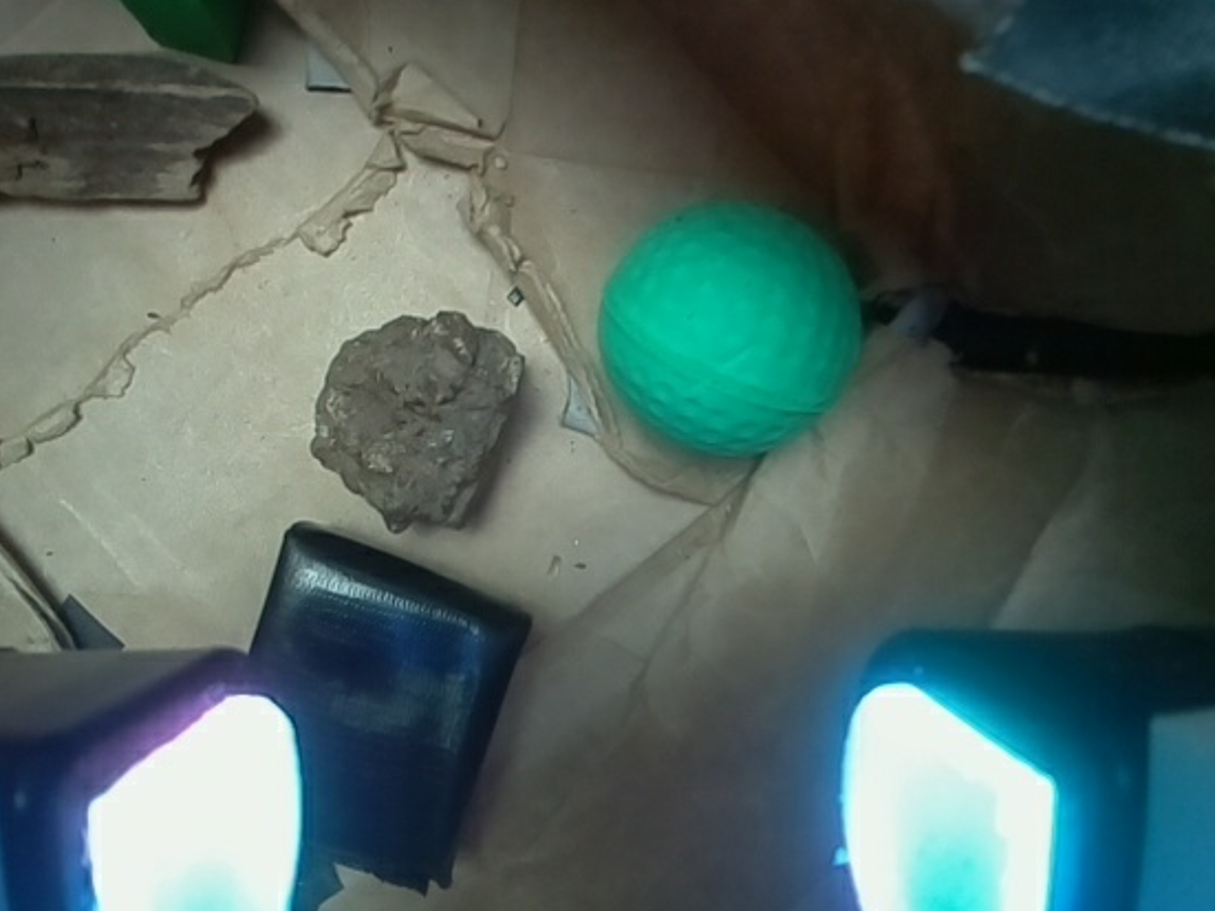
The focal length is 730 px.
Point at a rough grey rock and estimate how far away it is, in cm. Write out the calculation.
Location: (417, 393)
Opposite edges: (372, 506), (450, 311)
Apparent span = √((450 - 372)² + (506 - 311)²) = 210 px
True span ≈ 3.3 cm
Depth = focal length × true span / apparent span = 730 × 3.3 / 210 = 11.5 cm
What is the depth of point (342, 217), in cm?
13.2
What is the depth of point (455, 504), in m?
0.117
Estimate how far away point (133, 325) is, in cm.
13.0
